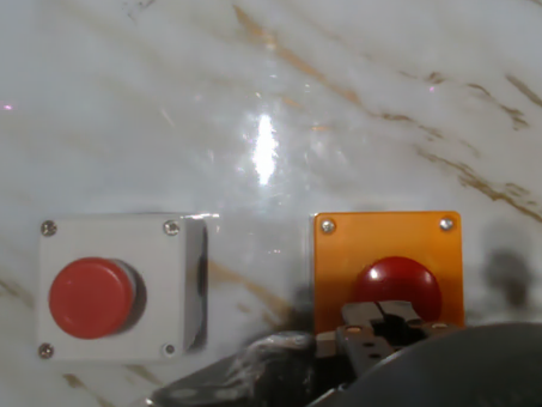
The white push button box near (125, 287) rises 0.095 metres from the table.
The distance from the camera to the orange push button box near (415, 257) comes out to 0.262 metres.
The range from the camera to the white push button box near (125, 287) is 0.233 metres.
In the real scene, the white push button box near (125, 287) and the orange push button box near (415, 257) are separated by 0.136 metres, point to point.
